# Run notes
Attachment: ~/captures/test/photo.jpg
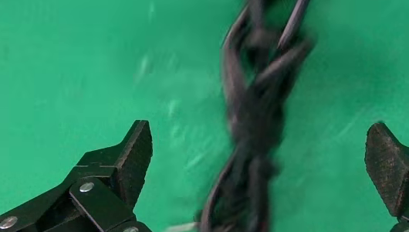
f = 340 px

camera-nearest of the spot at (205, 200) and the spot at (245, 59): The spot at (245, 59).
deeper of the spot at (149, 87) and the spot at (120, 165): The spot at (149, 87).
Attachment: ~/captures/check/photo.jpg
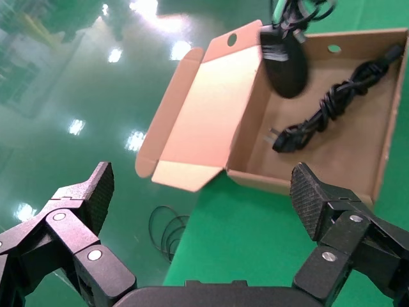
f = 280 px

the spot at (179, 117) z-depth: 53.4cm.
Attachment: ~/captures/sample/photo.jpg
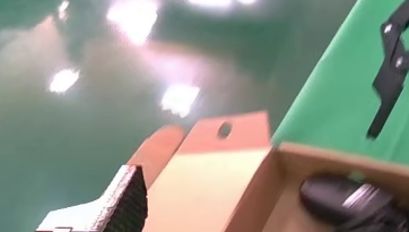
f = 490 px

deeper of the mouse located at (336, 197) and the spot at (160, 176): The spot at (160, 176).
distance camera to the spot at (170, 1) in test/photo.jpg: 19.7cm.
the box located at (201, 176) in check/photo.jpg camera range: 42.3cm.
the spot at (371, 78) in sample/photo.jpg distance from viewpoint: 63.9cm.
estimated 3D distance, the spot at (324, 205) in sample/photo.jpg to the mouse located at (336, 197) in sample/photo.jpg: 1.5cm.
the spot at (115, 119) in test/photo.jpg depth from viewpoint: 22.0cm.
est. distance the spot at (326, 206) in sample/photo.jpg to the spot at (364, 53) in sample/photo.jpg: 28.4cm.
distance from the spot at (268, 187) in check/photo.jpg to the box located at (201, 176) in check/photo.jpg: 10.3cm.
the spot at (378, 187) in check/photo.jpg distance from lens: 32.2cm.
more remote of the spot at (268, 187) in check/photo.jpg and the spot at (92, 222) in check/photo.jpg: The spot at (268, 187) in check/photo.jpg.
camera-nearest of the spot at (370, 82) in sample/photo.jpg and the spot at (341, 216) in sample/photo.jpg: The spot at (341, 216) in sample/photo.jpg.
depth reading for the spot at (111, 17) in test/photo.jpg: 20.6cm.
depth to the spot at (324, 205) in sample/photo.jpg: 48.7cm.
